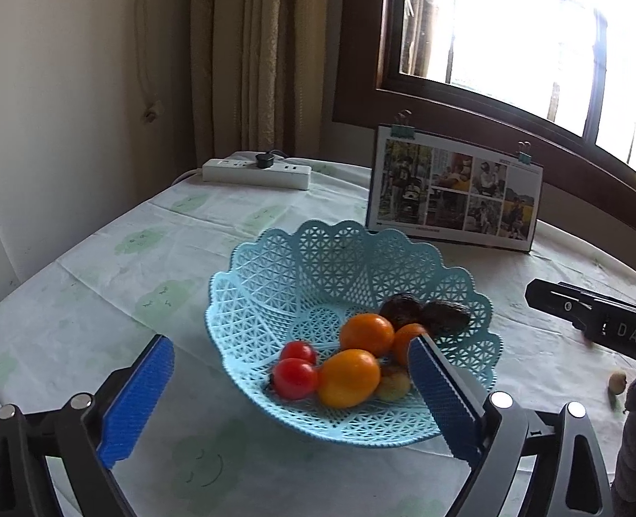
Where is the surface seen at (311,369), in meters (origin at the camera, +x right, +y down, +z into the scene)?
(-0.003, 0.068, 0.176)

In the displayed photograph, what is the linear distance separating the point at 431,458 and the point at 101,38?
2.805ft

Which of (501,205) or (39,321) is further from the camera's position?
(501,205)

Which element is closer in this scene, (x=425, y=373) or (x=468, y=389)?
(x=468, y=389)

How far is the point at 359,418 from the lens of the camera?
175 millimetres

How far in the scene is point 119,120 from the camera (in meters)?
0.546

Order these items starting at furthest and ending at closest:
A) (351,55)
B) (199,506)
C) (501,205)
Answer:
(351,55)
(501,205)
(199,506)

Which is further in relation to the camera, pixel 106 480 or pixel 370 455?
pixel 370 455

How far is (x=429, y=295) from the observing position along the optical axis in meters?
0.264

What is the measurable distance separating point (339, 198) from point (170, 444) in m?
0.410

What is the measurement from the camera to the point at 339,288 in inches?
11.31

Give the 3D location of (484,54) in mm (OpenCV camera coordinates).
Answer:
(574, -664, 718)

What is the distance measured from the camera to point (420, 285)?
273 millimetres

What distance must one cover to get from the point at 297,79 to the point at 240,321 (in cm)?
67.3

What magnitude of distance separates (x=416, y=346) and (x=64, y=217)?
71.0 cm

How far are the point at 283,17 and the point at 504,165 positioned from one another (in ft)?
1.980

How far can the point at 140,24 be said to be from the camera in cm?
46.5

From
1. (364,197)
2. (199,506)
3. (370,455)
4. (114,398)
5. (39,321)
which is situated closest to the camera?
(114,398)

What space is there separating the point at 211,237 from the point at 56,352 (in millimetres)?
220

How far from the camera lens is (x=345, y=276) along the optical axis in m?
0.292

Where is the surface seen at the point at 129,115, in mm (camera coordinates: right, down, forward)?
(-449, -351, 569)

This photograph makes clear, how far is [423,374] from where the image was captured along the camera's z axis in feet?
0.318

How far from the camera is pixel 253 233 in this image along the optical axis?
358 millimetres
